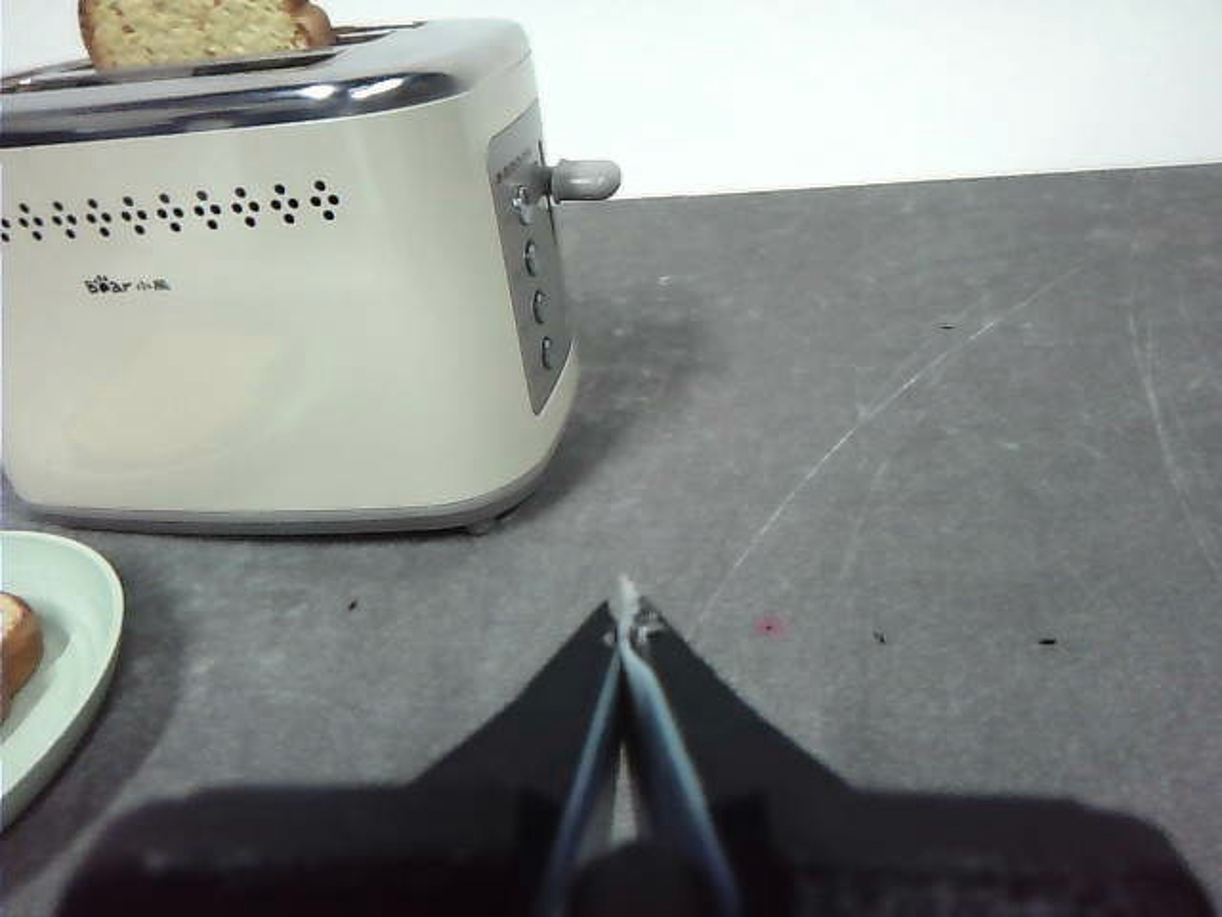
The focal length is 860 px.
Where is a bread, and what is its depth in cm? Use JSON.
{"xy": [128, 33], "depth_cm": 35.1}
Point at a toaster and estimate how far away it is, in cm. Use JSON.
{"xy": [287, 319], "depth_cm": 30.5}
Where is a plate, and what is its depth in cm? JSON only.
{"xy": [62, 577], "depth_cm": 33.8}
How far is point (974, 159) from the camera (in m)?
0.72
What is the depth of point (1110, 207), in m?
0.64
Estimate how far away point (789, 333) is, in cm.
50.8
